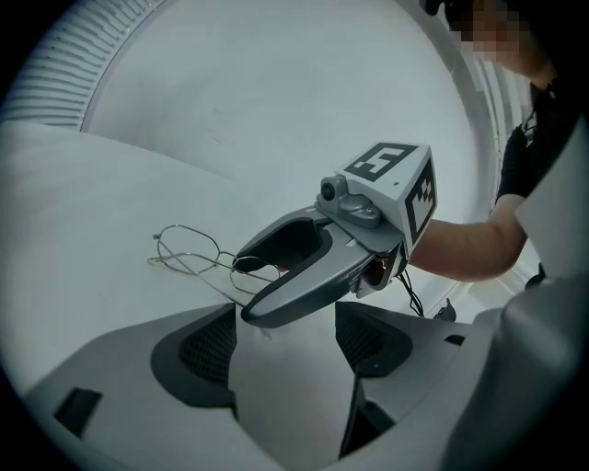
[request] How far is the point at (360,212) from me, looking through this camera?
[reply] I'd say 11.7 cm.
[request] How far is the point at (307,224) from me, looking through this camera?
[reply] I'd say 14.8 cm.
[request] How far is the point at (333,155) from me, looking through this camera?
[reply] I'd say 57.4 cm.
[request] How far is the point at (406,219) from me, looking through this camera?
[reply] I'd say 9.6 cm.
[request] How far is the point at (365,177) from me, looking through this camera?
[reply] I'd say 11.5 cm.
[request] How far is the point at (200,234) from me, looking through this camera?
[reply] I'd say 17.5 cm.
